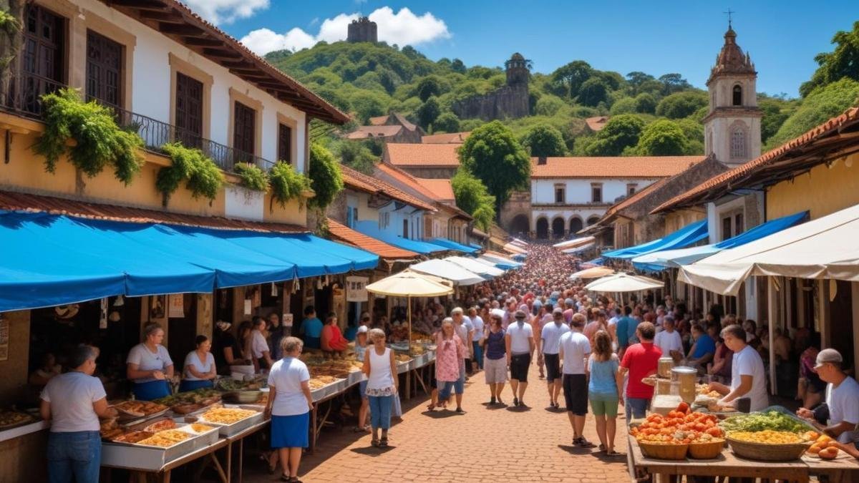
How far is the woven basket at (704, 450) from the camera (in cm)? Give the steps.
Endpoints: (687, 453), (724, 447)
Actual size ≈ 30.8 cm
Size in the image = √((724 − 687)² + (453 − 447)²) = 37 px
Focal length ≈ 730 px
Depth = focal length × actual size / size in the image = 730 × 30.8 / 37 = 607.7 cm
